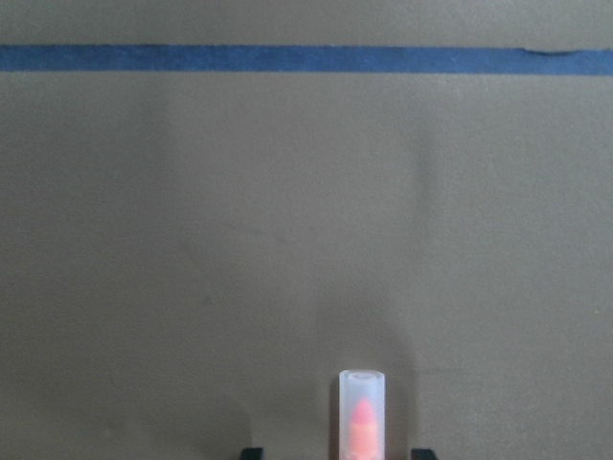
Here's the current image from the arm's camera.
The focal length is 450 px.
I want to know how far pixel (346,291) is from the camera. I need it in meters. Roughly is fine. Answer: Around 0.16 m.
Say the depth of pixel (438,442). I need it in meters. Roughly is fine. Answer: Approximately 0.16 m.
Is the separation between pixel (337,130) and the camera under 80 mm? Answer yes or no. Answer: No
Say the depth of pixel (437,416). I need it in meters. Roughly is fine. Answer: Its depth is about 0.16 m.
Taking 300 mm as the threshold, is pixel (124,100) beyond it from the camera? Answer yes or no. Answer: No
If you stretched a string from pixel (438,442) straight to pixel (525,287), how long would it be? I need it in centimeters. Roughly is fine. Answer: Just about 6 cm.
